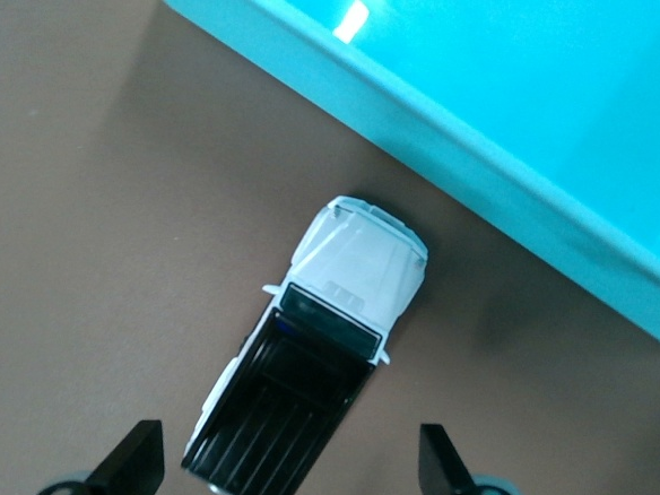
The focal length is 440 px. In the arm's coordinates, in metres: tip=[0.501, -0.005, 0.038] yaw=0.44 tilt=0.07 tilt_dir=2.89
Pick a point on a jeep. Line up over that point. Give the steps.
Jeep: at (309, 396)
Where the gripper would land: (294, 432)
Error right in the image: about 0.006 m
Error up in the image: about 0.016 m
Image right, in the arm's axes = (cos(yaw), sin(yaw)) = (cos(0.44), sin(0.44)) = (0.905, 0.426)
Image up, in the arm's axes = (-sin(yaw), cos(yaw)) = (-0.426, 0.905)
Move = error right * image right + error up * image up = 0.006 * (0.905, 0.426) + 0.016 * (-0.426, 0.905) = (-0.001, 0.017) m
Target = tip + move = (0.501, -0.005) + (-0.001, 0.017) = (0.500, 0.012) m
Length of the move = sqrt((-0.001)^2 + 0.017^2) = 0.017 m
Lined up before moving (within 0.02 m)? 0.017 < 0.02, so yes
